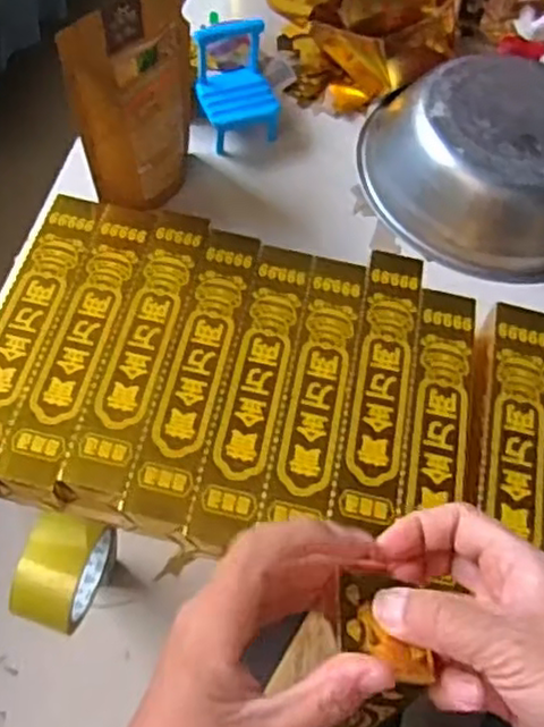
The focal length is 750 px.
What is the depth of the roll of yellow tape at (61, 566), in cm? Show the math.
Edge pixels: (85, 518), (42, 626)
True span: about 9.7 cm
Span in the image = sqrt((85 - 42)^2 + (626 - 518)^2) = 116 px
Depth = focal length * true span / span in the image = 750 * 9.7 / 116 = 62.7 cm
